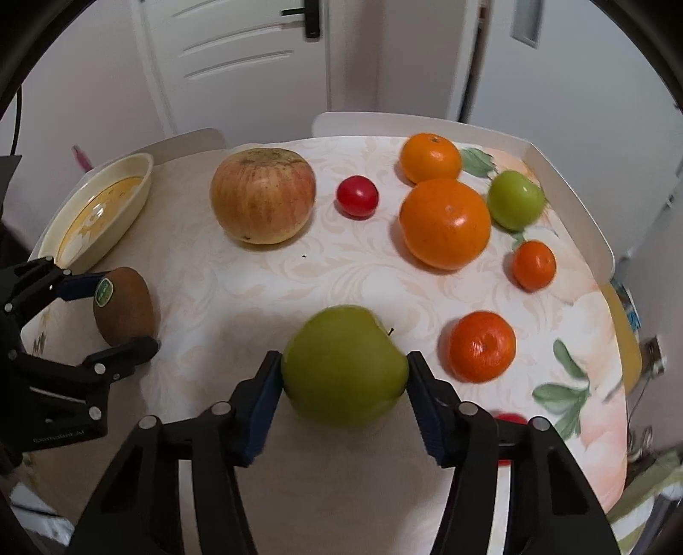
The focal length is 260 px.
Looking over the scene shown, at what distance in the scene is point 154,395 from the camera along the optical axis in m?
0.123

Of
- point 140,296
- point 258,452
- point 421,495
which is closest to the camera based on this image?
point 258,452

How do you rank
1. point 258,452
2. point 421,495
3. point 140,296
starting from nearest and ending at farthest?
point 258,452, point 421,495, point 140,296

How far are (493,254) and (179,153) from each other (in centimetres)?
36.0

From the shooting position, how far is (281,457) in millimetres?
112

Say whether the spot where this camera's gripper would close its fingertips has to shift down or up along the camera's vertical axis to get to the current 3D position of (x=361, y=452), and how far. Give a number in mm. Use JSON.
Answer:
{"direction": "down", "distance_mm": 45}

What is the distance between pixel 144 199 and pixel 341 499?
30.4 centimetres

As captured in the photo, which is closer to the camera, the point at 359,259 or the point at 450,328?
the point at 450,328

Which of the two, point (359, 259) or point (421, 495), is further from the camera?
point (359, 259)

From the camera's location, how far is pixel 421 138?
19.2 cm

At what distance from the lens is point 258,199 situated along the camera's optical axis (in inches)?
5.35

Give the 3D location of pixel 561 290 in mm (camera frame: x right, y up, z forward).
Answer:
(181, 1, 160)

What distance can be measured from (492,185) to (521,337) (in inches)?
4.88

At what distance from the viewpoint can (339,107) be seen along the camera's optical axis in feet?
3.031

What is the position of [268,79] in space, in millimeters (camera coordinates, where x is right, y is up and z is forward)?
(-302, 870, 782)

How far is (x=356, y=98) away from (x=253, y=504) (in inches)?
47.99

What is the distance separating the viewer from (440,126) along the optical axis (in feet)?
0.770

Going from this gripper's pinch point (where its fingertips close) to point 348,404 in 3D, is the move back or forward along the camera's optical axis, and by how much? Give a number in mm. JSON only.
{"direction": "back", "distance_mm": 39}

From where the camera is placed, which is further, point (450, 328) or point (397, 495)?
point (450, 328)

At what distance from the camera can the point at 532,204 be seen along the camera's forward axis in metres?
0.159

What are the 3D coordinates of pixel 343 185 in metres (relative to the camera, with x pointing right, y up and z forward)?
(0.001, 0.077, 0.182)

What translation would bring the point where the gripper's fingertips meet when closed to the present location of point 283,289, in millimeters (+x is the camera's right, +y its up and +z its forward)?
(-38, 37, 34)

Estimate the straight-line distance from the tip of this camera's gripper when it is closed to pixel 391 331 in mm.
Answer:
35

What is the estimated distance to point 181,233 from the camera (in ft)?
0.628

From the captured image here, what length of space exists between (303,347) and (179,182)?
0.852 ft

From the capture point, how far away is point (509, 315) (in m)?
0.152

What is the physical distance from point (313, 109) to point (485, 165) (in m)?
0.983
